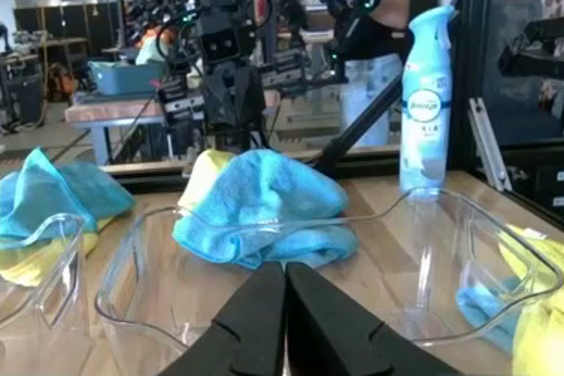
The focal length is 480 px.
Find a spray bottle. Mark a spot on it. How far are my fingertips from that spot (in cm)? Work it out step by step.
Where the fingertips would meet: pixel (288, 287), depth ~ 11.0 cm
Spray bottle: pixel (427, 73), depth ~ 59.5 cm
Forward = object depth - fingertip depth = 59.5 - 11.0 = 48.5 cm
Right of the fingertips ~ 21.7 cm
Down from the fingertips ~ -17.9 cm
Total distance = sqrt(forward**2 + right**2 + down**2) = sqrt(48.5**2 + 21.7**2 + (-17.9)**2) = 56.1 cm
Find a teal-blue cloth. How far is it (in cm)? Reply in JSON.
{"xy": [267, 190], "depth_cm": 57.0}
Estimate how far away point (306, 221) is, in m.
0.53
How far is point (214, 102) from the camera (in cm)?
58.4
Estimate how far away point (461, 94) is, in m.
0.72
